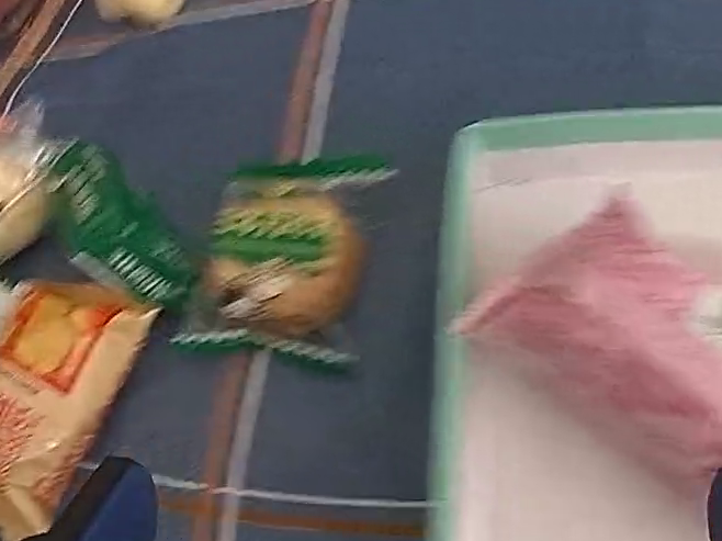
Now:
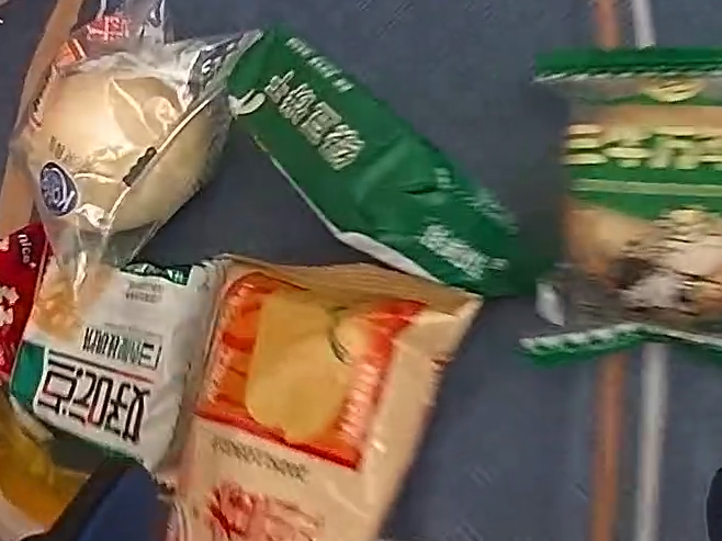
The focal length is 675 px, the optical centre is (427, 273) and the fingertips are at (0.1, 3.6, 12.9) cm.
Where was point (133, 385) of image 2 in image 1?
out of view
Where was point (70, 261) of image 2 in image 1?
out of view
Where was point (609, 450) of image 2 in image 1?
[222, 415]
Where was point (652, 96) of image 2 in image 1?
[270, 190]
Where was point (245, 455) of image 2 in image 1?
[8, 376]
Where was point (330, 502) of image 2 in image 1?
[49, 409]
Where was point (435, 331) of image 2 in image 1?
[125, 325]
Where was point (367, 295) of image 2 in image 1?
[92, 301]
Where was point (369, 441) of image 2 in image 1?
[77, 379]
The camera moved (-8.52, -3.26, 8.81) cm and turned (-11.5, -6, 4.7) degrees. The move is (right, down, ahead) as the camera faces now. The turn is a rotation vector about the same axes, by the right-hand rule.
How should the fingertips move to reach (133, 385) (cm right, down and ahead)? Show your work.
In image 1: out of view, so can't triangulate
Depth ~ 16.3 cm
Right of the camera ~ -7.7 cm
Down from the camera ~ 2.9 cm
Offset = (right, down, depth) - fingertips = (-7.7, 2.9, 16.3) - (0.1, 3.6, 12.9) = (-7.8, -0.7, 3.4) cm
Between the fingers? no
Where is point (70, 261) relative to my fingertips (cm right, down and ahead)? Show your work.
In image 1: out of view, so can't triangulate
Depth ~ 17.5 cm
Right of the camera ~ -10.3 cm
Down from the camera ~ -0.3 cm
Offset = (right, down, depth) - fingertips = (-10.3, -0.3, 17.5) - (0.1, 3.6, 12.9) = (-10.4, -3.9, 4.6) cm
Between the fingers? no
